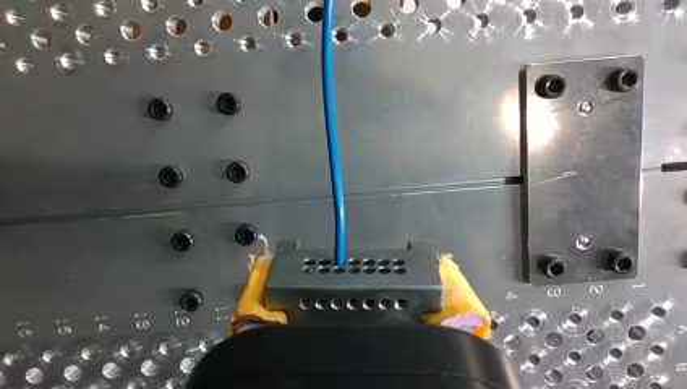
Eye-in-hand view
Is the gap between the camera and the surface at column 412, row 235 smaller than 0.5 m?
Yep.
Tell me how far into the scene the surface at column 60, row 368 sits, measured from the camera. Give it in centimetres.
24.7
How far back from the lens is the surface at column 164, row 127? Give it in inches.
8.7
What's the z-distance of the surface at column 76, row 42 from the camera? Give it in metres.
0.214
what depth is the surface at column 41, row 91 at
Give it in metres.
0.219
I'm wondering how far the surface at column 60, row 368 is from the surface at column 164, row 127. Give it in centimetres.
13.6
